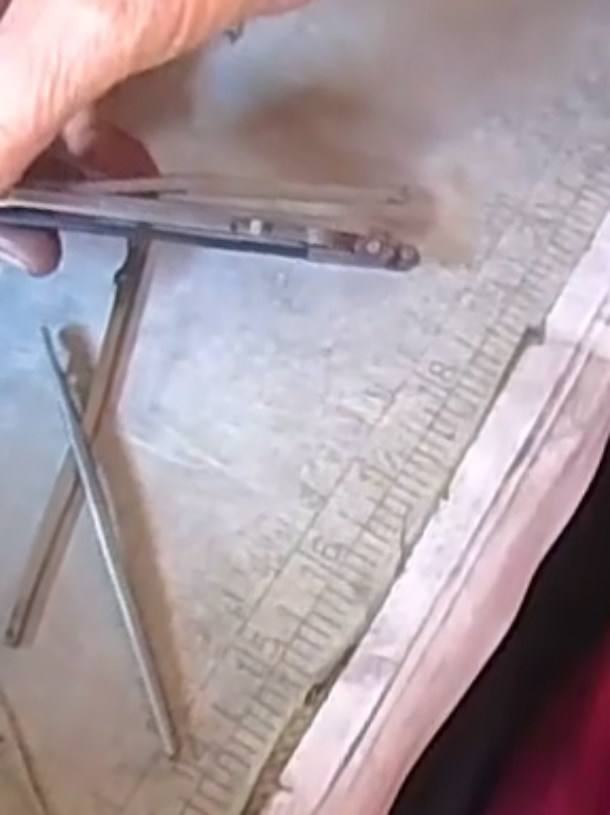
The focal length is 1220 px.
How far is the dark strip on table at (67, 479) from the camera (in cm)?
27.1
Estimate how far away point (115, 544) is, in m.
0.26
